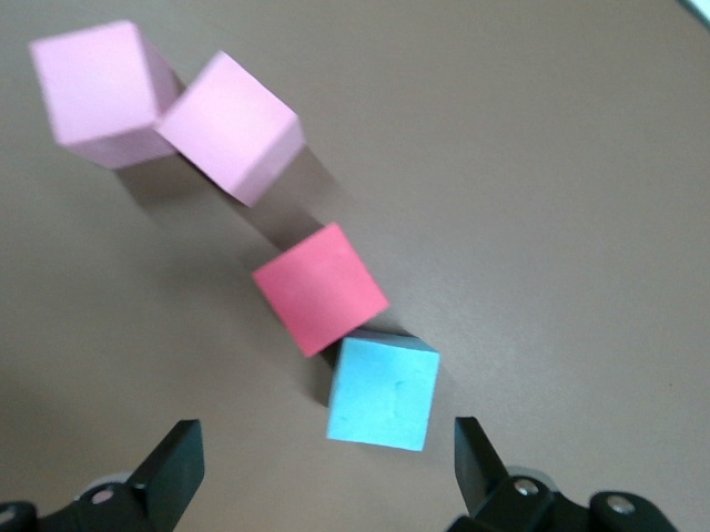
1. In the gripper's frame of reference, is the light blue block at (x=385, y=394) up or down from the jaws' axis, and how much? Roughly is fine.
In the gripper's own frame, the vertical correction needed to align with the light blue block at (x=385, y=394) is 27 millimetres down.
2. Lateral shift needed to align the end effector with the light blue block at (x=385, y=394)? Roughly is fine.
Seen from the wrist camera, the light blue block at (x=385, y=394) is offset from the fingertips by 28 millimetres to the right.
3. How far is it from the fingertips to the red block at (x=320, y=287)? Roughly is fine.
Distance from the claw tips to the red block at (x=320, y=287) is estimated at 104 millimetres.
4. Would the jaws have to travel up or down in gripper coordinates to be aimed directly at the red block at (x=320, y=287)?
For pointing at the red block at (x=320, y=287), the required vertical shift in the gripper's frame is up.
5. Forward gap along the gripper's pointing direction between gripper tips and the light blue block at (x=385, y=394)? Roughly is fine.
The fingertips would draw level with the light blue block at (x=385, y=394) after a forward move of 91 millimetres.
